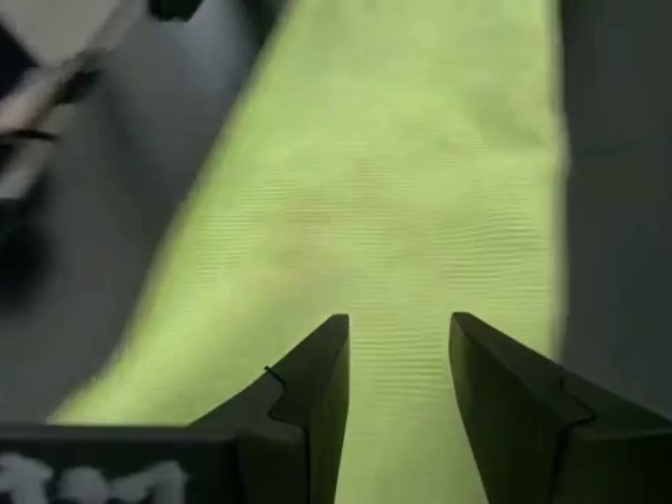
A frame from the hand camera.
[request] The green towel near (x=373, y=209) is the target. How far do I shift sideways and vertically to align (m)?
[reply] 0.004m to the left / 0.010m up.
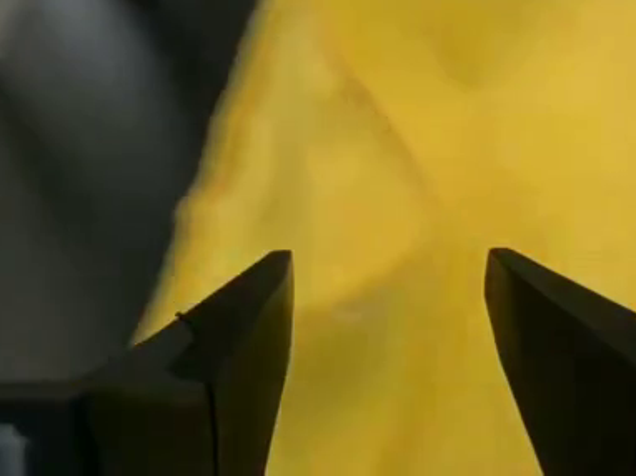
[request] The yellow towel near (x=488, y=100) is the target. How far do I shift sideways and vertically to align?
1: 0.048m to the right / 0.011m up
2: 0.048m to the left / 0.011m up
[reply] 1: 0.048m to the right / 0.011m up
